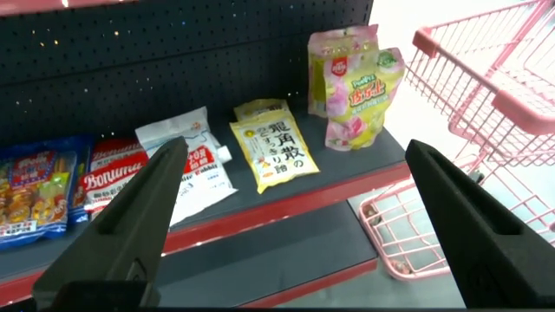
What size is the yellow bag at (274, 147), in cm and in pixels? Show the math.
Actual size ≈ 13.0 cm
Opposite edges: (246, 159), (301, 136)
Size in pixels = √((301 - 246)² + (159 - 136)²) = 60 px
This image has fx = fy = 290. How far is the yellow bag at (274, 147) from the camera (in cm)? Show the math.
Depth = focal length × actual size / size in pixels = 290 × 13.0 / 60 = 62.8 cm
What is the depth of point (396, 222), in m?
1.056
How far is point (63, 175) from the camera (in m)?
0.540
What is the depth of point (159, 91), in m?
0.613
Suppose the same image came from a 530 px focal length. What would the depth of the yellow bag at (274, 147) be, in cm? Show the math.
Depth = focal length × actual size / size in pixels = 530 × 13.0 / 60 = 114.8 cm
